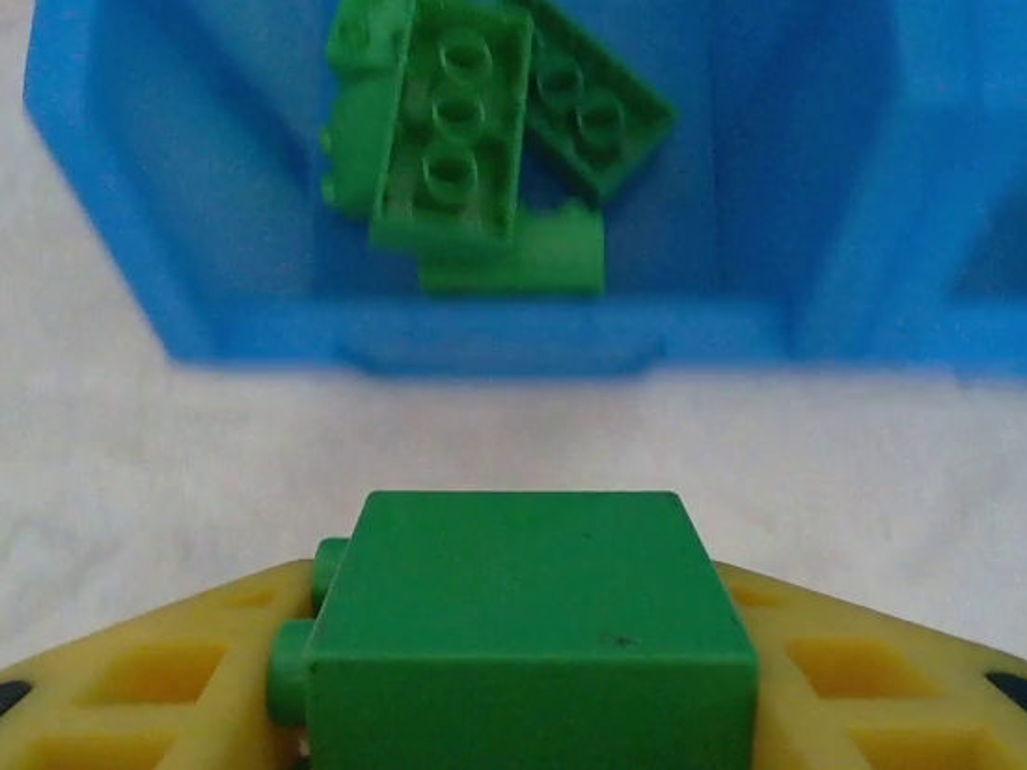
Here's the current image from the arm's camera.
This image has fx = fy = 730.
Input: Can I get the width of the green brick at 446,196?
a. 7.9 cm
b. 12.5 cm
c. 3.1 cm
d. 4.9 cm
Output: c
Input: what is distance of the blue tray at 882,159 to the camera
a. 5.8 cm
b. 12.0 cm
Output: b
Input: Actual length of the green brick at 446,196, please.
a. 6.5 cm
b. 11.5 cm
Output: a
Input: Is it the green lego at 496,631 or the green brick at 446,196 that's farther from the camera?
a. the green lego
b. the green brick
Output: b
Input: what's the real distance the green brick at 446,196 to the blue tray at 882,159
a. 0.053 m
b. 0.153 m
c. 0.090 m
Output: c
